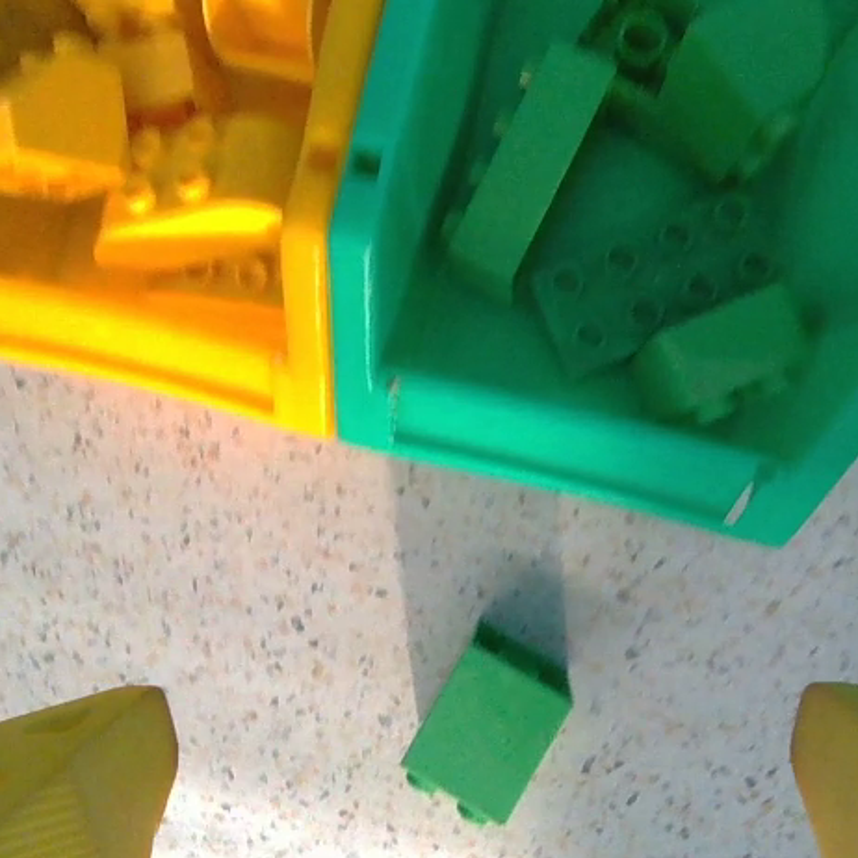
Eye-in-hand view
(1) Which way, right or left, should you tell someone standing behind the camera and facing the same way to turn so the cube-like block located at (45,138) is straight ahead?
Solution: left
(2) From the camera's viewpoint, would 'go right of the cube-like block located at (45,138)' be a good hint for finding the green lego located at (498,714)?
Solution: yes
(3) Would a line sliding down from the top of the photo reach the green lego located at (498,714) before the cube-like block located at (45,138)?
Solution: no
(4) If I push the green plastic bin located at (845,212) from its right side, will it move toward the centre or away from the centre of the photo?
Solution: toward the centre
